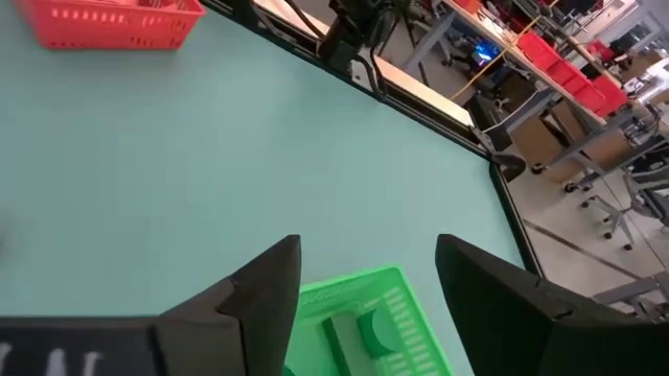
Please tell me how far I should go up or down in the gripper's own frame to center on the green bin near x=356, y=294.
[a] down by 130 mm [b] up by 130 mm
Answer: a
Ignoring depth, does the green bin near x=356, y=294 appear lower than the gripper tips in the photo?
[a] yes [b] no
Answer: a
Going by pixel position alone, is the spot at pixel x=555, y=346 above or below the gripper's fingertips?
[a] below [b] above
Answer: a
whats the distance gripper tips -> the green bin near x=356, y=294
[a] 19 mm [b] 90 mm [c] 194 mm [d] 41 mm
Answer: c
